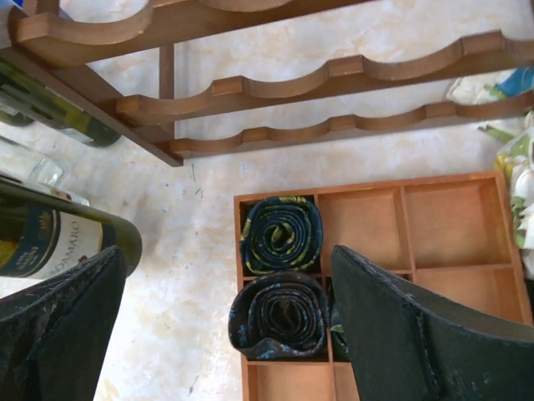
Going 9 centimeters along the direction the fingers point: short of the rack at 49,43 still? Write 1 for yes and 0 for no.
1

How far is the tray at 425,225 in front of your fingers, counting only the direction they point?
14.7 centimeters

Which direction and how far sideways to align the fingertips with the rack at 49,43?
left by 11.3 centimeters

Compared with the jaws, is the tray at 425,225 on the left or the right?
right

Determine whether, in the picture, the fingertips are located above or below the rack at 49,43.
below

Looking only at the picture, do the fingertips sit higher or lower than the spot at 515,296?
higher

